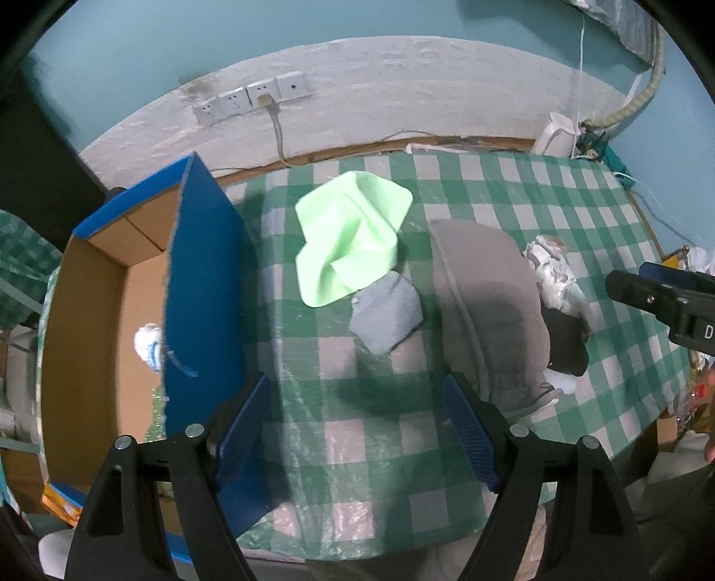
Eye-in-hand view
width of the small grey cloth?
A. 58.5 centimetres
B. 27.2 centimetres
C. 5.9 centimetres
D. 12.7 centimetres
C. 5.9 centimetres
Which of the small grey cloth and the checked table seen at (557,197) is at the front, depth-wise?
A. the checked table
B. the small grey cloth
B. the small grey cloth
